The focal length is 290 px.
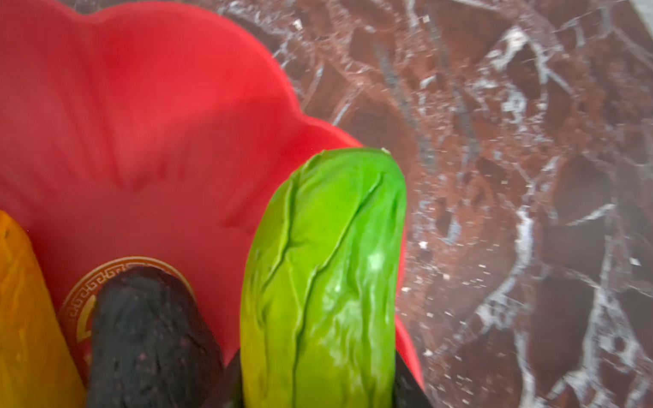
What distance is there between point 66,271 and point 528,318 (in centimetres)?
27.6

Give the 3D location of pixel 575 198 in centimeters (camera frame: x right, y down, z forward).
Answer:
(20.0, -0.5, 23.7)

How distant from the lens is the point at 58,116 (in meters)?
0.122

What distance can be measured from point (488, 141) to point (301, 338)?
0.697 ft

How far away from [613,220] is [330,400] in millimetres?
298

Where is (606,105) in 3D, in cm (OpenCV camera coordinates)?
(25.2, -8.3, 26.6)

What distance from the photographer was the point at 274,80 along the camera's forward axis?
4.88 inches

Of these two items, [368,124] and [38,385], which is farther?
[368,124]

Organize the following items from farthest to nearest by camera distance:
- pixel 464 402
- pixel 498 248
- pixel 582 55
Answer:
pixel 582 55, pixel 498 248, pixel 464 402

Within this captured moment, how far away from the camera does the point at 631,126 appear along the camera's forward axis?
27.1 cm

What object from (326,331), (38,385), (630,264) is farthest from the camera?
(630,264)

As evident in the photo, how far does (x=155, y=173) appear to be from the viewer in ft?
0.480

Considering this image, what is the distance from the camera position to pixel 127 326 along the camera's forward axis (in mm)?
102

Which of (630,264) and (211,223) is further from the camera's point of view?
(630,264)

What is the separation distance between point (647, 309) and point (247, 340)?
0.329 m

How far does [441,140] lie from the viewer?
8.17 inches

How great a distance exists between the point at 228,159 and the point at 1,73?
0.088 metres

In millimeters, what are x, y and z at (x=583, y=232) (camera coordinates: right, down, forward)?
(203, 21, 233)

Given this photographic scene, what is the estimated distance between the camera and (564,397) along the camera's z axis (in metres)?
0.204

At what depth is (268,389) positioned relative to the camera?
67 millimetres

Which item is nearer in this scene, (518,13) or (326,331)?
(326,331)

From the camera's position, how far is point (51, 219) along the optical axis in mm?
133

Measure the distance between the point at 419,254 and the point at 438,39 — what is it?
6.08 inches
